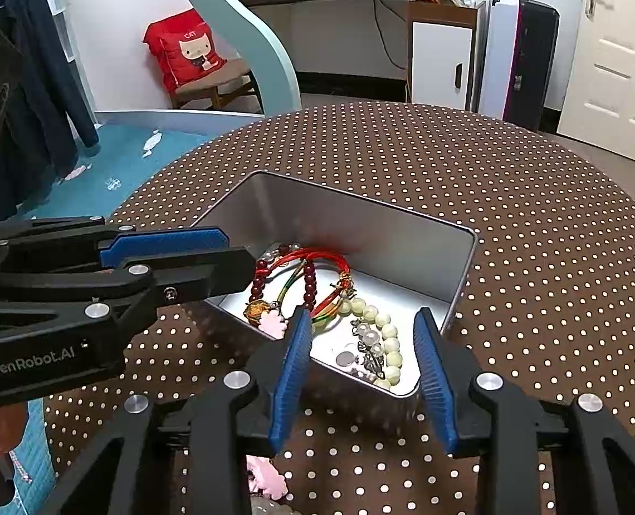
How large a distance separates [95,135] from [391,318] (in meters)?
1.324

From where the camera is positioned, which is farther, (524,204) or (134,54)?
(134,54)

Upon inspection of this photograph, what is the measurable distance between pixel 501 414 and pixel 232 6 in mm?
851

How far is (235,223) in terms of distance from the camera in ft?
0.698

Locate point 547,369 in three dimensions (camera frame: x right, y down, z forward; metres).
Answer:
(0.131, 0.069, 0.161)

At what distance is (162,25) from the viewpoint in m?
1.329

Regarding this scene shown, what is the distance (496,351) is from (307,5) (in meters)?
2.376

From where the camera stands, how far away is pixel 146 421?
64 millimetres

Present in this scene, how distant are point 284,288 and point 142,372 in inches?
4.48

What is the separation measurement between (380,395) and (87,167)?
1.303 metres

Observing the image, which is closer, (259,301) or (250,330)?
(250,330)

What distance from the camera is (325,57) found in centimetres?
207.3

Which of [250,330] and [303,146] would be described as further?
[303,146]

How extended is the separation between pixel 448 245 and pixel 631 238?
0.690ft

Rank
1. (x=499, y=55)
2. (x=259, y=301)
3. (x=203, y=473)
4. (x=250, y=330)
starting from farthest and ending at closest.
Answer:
1. (x=499, y=55)
2. (x=259, y=301)
3. (x=250, y=330)
4. (x=203, y=473)

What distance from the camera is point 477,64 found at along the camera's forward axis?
1.238 meters

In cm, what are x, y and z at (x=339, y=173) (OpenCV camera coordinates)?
(2.0, -7.9, 31.5)

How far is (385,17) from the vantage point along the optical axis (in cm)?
168.0

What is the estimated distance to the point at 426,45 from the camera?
1.199 m

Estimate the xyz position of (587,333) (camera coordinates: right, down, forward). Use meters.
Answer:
(0.170, 0.054, 0.167)

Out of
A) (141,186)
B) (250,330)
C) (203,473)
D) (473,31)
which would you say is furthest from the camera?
(473,31)

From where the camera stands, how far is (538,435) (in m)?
0.058

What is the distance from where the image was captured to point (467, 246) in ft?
0.524
